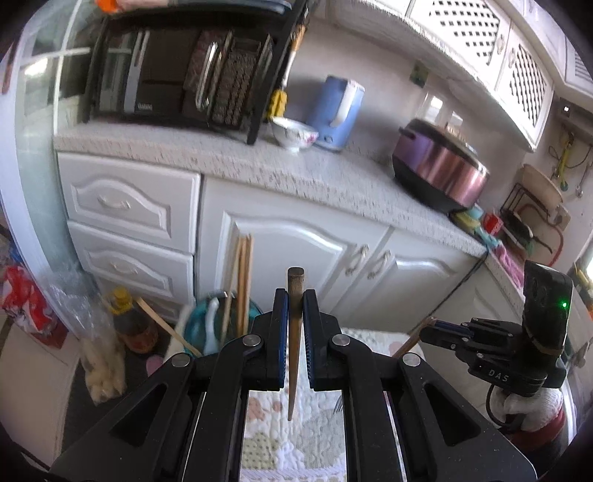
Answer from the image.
**Question:** How much farther into the scene does pixel 258,422 lie than pixel 340,373? Give it in cm. Format: JSON
**Answer:** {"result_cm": 21.9}

**Question:** Which sits further from the lens, pixel 481,179 or pixel 249,90? Format: JSON
**Answer:** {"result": "pixel 481,179"}

**Question:** Work out whether pixel 151,356 or pixel 305,156 is the more distant one. Format: JSON
**Answer:** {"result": "pixel 151,356"}

